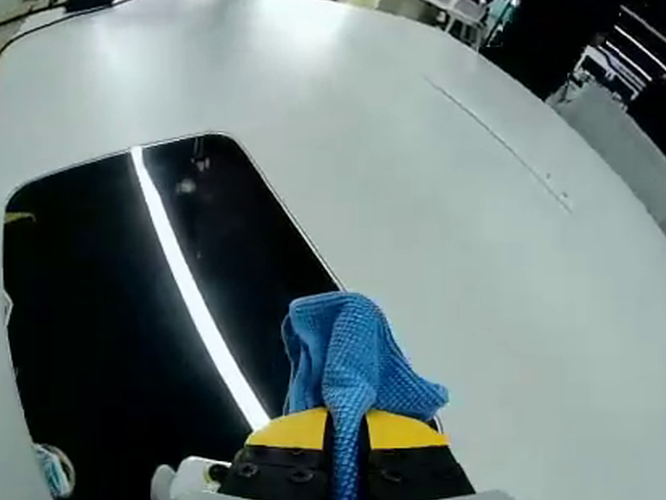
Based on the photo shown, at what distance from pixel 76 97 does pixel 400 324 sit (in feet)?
0.980

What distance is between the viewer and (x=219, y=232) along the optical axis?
0.537 feet

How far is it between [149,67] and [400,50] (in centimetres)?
44.5

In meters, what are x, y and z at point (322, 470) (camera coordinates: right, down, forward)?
(-0.002, 0.053, 0.070)

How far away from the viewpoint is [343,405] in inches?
3.84

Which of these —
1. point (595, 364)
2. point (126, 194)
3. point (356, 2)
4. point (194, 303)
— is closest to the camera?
point (194, 303)

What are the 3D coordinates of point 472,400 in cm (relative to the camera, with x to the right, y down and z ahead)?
(7.1, 7.6, 15.1)

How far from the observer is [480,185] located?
0.956 feet

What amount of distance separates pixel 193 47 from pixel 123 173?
230 millimetres

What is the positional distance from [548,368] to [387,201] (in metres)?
0.158

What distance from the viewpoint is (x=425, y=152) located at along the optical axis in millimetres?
293

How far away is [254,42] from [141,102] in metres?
0.202

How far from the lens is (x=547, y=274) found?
24.3 centimetres

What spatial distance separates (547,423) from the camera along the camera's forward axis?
0.153 meters

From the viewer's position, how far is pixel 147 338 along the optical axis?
4.70 inches

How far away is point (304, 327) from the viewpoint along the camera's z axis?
13.1 cm

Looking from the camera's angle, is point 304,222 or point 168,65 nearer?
point 304,222

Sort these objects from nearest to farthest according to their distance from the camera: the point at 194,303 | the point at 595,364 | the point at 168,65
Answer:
the point at 194,303 < the point at 595,364 < the point at 168,65

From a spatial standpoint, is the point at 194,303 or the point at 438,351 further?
the point at 438,351

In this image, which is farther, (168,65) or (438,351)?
(168,65)

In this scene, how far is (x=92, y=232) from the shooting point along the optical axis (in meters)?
0.139

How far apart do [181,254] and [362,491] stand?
0.125m

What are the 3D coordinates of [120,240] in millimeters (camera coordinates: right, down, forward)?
(-103, -5, 142)
